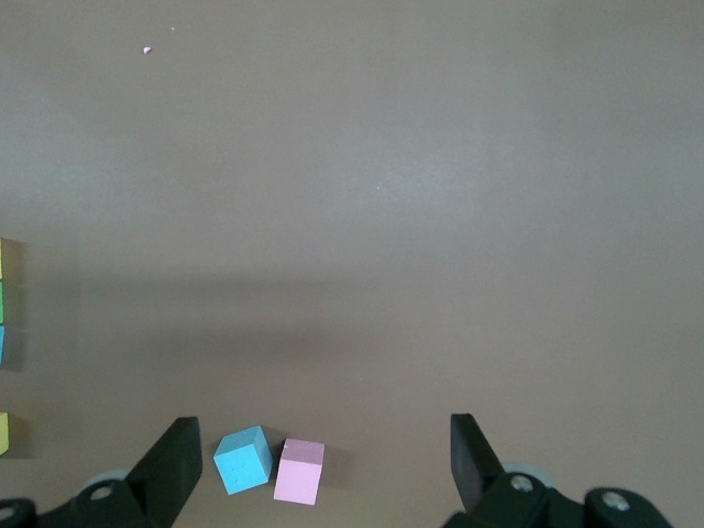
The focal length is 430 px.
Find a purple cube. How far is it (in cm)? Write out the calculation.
Position in the image: (301, 457)
Edges: (279, 468), (321, 475)
Size in the image = sqrt((321 - 279)^2 + (475 - 468)^2) = 43 px
Physical size: about 5.8 cm
Distance = focal length * physical size / size in the image = 430 * 5.8 / 43 = 58.0 cm
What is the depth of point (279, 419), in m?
0.64
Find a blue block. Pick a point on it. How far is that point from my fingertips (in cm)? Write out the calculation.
Where the fingertips would meet: pixel (326, 420), depth: about 16.4 cm
Blue block: pixel (243, 455), depth: about 58.5 cm
Ahead = object depth - fingertip depth = 58.5 - 16.4 = 42.1 cm
Right of the fingertips: about -14.2 cm
Down from the fingertips: about 20.3 cm
Distance = sqrt(ahead^2 + right^2 + down^2) = sqrt(42.1^2 + (-14.2)^2 + 20.3^2) = 48.8 cm
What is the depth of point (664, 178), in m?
0.61
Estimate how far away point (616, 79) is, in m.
0.59
